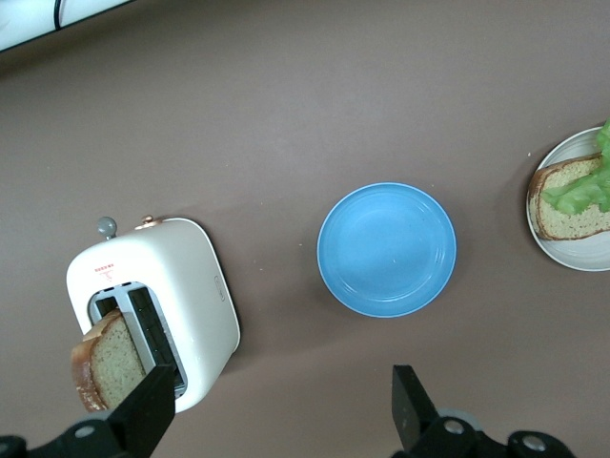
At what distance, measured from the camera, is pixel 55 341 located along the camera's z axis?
61.7cm

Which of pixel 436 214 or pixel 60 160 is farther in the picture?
pixel 60 160

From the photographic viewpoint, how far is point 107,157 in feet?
1.84

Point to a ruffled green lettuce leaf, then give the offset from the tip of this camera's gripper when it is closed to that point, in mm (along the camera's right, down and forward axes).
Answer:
[588, 189], offset (380, -120, 318)

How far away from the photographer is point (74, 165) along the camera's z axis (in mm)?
566

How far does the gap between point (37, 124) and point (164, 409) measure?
1.961 ft

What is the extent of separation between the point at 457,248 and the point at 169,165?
0.45 m

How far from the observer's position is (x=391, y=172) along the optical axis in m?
0.54

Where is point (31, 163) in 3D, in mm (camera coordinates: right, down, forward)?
(-430, -108, 569)

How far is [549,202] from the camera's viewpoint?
0.49m

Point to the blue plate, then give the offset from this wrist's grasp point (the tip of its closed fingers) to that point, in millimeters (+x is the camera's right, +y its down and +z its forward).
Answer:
(386, 248), offset (127, -39, 384)

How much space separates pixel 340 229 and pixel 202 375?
0.883 ft

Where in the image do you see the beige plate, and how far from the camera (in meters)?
[583, 252], 0.527 meters

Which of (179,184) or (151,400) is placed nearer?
(151,400)

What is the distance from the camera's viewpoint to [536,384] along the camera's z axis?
22.58 inches

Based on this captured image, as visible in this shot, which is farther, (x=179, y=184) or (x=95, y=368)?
(x=179, y=184)

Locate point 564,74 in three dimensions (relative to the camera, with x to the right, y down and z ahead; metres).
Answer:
(0.351, -0.216, 0.501)

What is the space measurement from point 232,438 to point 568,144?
27.15 inches

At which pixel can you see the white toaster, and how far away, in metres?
(192, 277), 0.465 metres

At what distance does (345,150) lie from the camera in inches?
21.11

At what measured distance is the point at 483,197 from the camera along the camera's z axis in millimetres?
534
